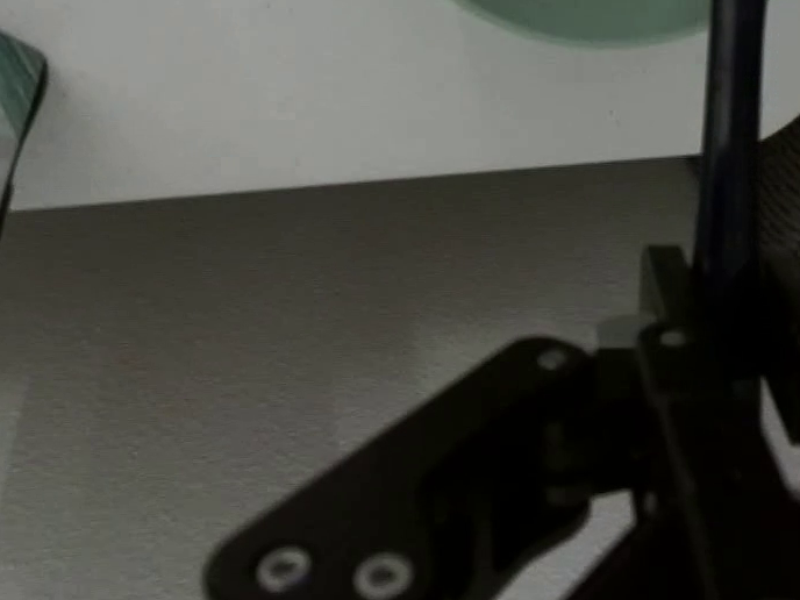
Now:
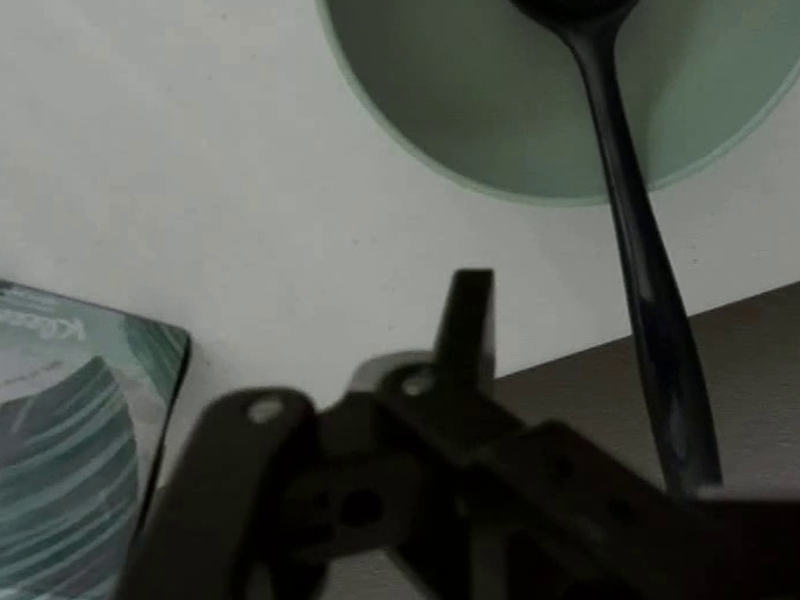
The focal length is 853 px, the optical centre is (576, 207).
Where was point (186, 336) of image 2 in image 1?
[42, 60]
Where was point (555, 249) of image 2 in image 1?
[478, 67]
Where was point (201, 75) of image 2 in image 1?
out of view
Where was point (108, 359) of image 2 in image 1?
out of view
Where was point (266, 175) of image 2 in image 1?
out of view
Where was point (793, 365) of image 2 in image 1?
[636, 216]
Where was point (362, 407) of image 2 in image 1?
on the gripper
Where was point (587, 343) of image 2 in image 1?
[481, 167]
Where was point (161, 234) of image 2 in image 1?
out of view
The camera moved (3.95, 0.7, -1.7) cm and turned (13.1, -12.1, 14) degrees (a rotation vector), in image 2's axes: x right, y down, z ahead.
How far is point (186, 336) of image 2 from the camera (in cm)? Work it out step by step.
Match in image 1: (42, 60)
Lens distortion: small
Corrected for the turn = (42, 60) rotated by (-13.1, 12.1, -14) degrees = (270, 360)
Parallax in x = 270 - 186 = 84 px
Pixels from centre = 270 - 576 = -306 px
Depth = (focal length * move right - pixels from centre * move ahead) / parallax = (853 * 3.95 - (-306) * (-1.7)) / 84 = (3369.35 - 520.2) / 84 = 2849.15 / 84 = 33.9 cm
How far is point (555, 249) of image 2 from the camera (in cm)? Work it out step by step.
Match in image 1: (478, 67)
Lens distortion: small
Corrected for the turn = (478, 67) rotated by (-13.1, 12.1, -14) degrees = (651, 268)
Parallax in x = 651 - 555 = 96 px
Pixels from centre = 651 - 576 = 75 px
Depth = (focal length * move right - pixels from centre * move ahead) / parallax = (853 * 3.95 - 75 * (-1.7)) / 96 = (3369.35 - (-127.5)) / 96 = 3496.85 / 96 = 36.4 cm
